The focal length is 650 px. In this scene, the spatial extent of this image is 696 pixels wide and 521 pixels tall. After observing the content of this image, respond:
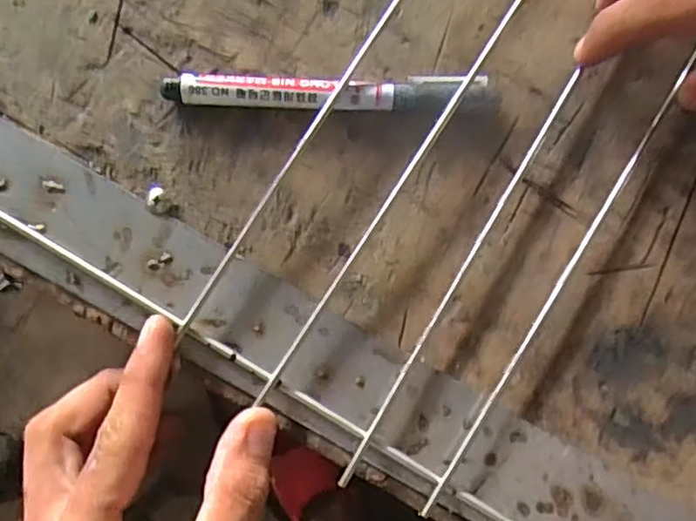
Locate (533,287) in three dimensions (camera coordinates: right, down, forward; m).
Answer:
(0.076, 0.011, 0.269)

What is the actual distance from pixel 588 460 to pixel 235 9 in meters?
0.235

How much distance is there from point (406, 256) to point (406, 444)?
0.076 metres

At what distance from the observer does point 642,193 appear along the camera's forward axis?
274 mm

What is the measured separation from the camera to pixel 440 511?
26.4cm

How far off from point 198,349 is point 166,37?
0.424 feet

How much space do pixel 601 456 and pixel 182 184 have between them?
20.3 cm

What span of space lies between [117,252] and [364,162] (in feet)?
0.349

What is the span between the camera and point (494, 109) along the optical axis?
0.266 m

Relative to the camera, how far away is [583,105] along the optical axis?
0.902 ft

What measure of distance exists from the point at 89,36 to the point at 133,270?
9.8cm

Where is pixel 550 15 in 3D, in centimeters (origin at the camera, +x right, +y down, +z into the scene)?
(8.7, -10.5, 27.9)

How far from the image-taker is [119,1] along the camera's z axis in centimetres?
27.0

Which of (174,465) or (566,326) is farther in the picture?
(174,465)

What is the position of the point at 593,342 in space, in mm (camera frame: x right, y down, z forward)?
(101, 34, 269)

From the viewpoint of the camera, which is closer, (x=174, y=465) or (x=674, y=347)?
(x=674, y=347)

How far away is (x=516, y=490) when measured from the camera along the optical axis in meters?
0.263

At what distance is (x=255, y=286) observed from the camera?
26.4cm

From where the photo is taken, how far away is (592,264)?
0.886 ft

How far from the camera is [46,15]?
0.876 feet
